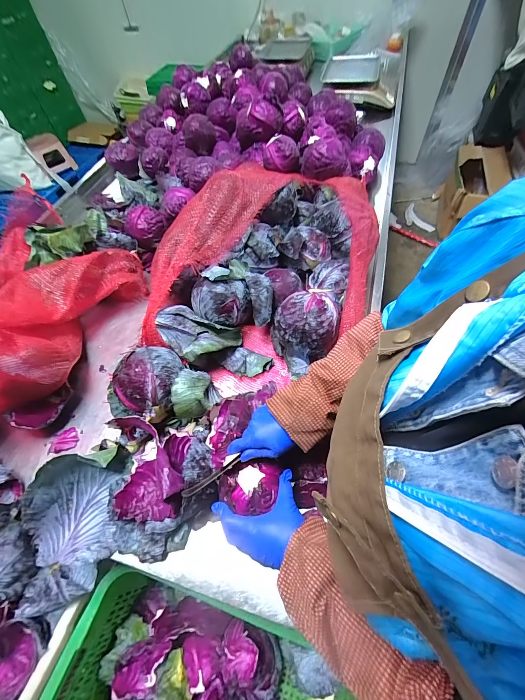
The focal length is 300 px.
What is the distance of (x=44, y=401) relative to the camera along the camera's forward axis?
64.7cm

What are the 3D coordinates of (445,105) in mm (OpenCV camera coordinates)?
(1178, -1581, 1937)

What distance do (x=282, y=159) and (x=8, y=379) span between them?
0.838 metres

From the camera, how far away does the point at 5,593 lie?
0.585 meters

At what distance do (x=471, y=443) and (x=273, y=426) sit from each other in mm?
278

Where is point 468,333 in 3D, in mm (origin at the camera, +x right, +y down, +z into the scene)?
(131, -11, 190)

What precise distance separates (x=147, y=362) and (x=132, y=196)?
25.32 inches

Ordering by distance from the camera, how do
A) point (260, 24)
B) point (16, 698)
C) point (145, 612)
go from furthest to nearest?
point (260, 24) → point (145, 612) → point (16, 698)

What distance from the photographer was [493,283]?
21.2 cm

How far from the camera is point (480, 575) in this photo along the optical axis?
0.156m

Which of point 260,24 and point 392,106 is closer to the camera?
point 392,106

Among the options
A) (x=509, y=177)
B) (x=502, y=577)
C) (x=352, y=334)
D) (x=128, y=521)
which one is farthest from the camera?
(x=509, y=177)

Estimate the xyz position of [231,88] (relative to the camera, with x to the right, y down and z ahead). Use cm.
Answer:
(-11.6, -96.4, 110.8)

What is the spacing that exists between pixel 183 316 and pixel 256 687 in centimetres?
88.2

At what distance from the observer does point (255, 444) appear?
17.20 inches

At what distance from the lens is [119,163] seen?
108.7cm

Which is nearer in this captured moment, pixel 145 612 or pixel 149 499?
pixel 149 499

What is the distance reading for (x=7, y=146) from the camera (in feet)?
6.597

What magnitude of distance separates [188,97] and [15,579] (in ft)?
4.934

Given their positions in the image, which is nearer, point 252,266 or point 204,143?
point 252,266

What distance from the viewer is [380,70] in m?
1.211

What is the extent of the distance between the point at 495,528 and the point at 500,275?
161 mm

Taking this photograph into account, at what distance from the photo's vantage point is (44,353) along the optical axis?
56.5cm
